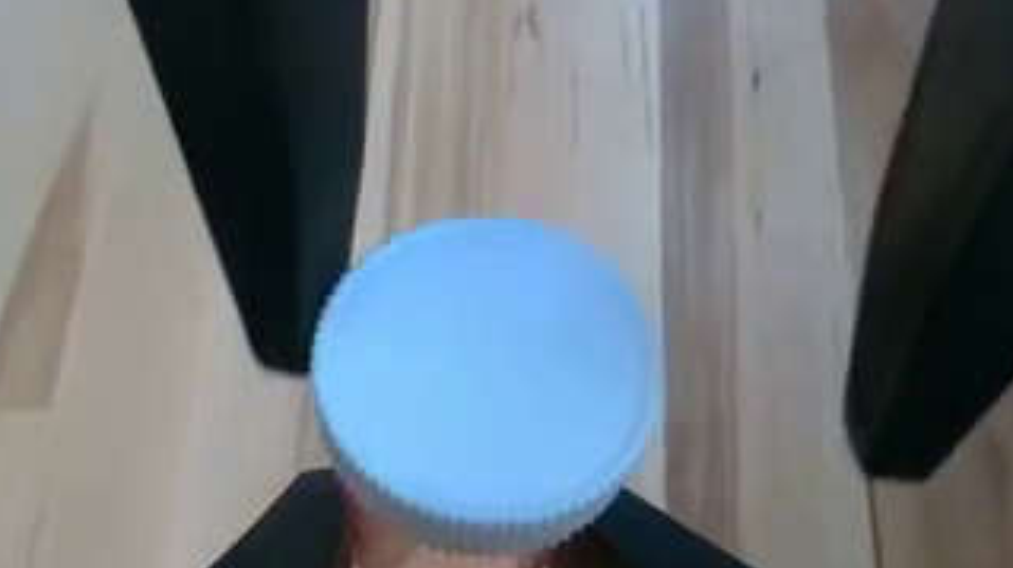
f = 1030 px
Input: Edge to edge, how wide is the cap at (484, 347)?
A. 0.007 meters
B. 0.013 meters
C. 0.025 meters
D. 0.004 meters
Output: C
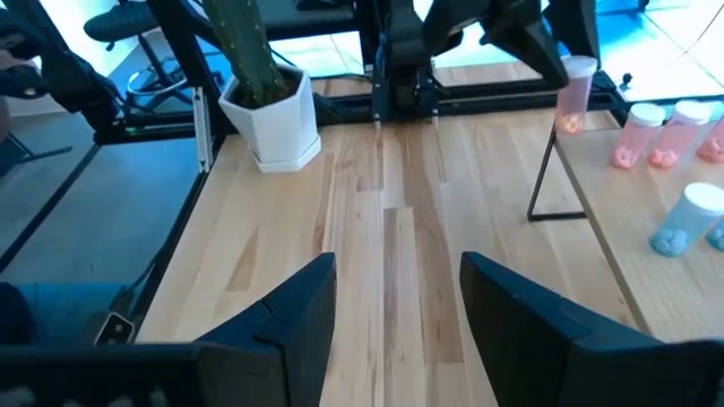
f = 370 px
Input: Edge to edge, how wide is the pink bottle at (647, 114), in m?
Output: 0.025 meters
